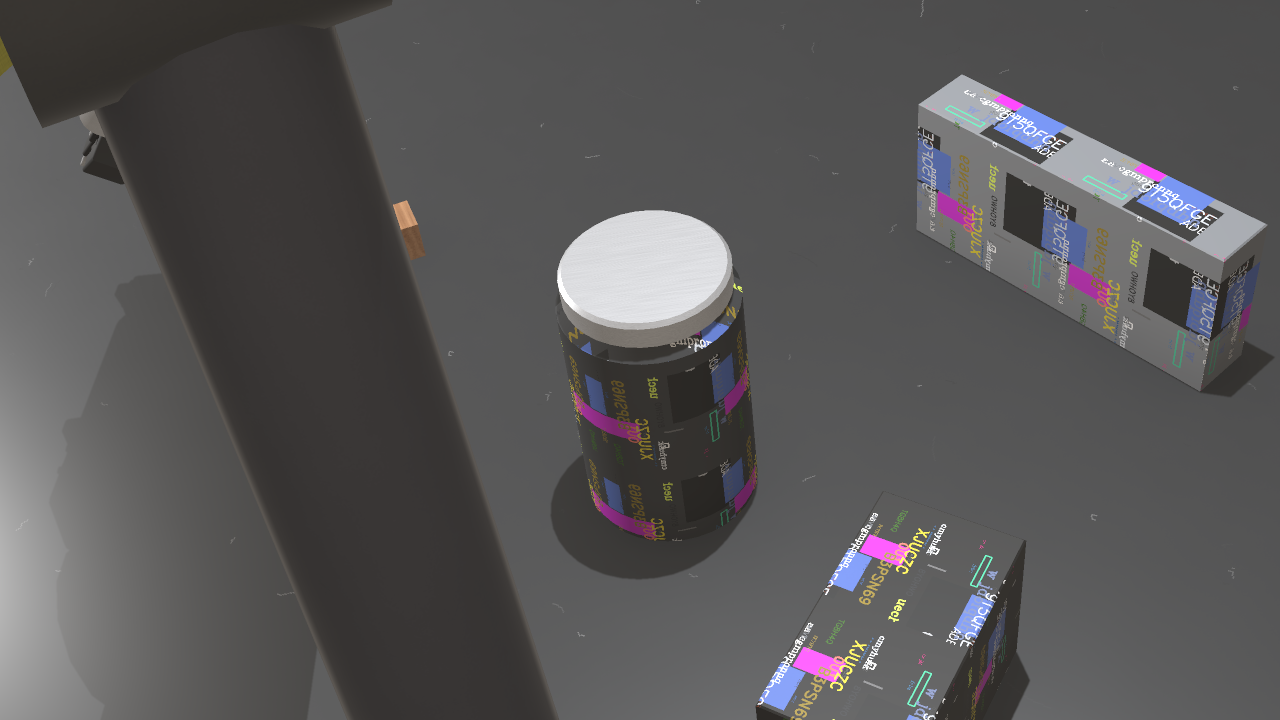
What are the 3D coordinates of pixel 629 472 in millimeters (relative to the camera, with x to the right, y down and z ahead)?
(-5, 53, 796)

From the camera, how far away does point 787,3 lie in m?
1.15

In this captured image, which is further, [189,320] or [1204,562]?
[1204,562]

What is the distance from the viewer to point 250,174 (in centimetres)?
40.3

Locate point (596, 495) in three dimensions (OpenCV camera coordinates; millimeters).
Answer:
(-21, 67, 836)

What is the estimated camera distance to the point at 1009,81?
1065 mm

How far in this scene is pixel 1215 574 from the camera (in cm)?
78.7

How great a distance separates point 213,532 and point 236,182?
50.0cm

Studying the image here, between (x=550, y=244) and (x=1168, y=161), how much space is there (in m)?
0.36

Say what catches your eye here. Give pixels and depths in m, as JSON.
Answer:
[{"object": "box", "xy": [1088, 230], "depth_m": 0.864}]

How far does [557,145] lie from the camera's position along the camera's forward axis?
106.7 cm

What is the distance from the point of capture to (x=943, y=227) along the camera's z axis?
3.133ft

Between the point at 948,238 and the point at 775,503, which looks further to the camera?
the point at 948,238

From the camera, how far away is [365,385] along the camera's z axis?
0.44 meters

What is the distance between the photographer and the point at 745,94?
1084mm

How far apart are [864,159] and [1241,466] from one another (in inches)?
12.01

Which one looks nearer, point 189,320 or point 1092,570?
point 189,320

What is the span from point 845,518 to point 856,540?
11.3 centimetres
